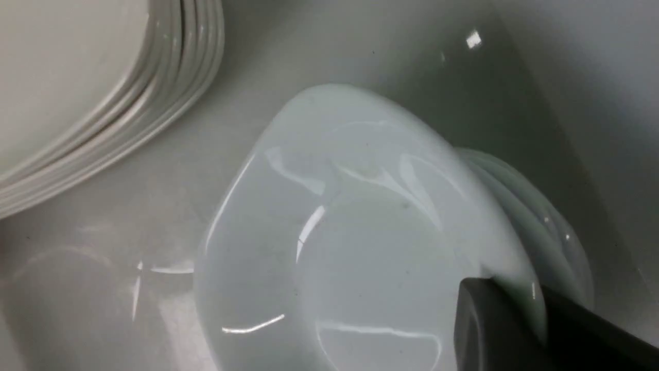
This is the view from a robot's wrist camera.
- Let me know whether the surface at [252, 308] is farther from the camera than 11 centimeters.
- Yes
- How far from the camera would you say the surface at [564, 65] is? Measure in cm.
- ~20.0 centimeters
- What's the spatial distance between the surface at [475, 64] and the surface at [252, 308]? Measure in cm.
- ~14.3 centimeters
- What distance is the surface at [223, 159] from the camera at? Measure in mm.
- ~247 millimeters
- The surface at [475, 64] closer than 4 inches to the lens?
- No
